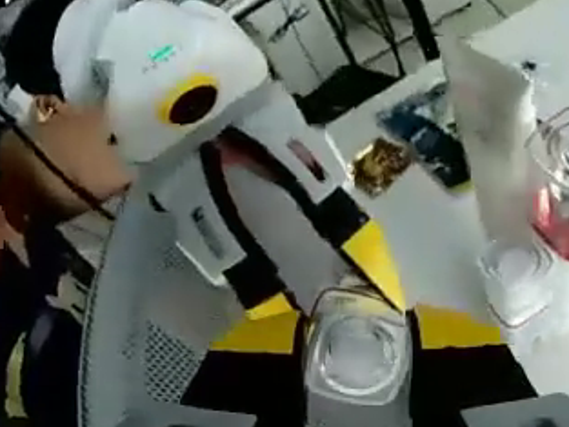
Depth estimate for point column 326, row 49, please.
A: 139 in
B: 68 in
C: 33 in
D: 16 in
B
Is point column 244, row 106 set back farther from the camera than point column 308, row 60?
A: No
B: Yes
A
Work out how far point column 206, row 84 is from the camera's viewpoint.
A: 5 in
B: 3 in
A
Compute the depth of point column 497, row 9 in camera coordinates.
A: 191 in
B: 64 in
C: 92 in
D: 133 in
B
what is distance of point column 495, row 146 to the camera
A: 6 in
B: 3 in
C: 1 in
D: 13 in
A
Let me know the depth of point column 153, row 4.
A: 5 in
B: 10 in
A
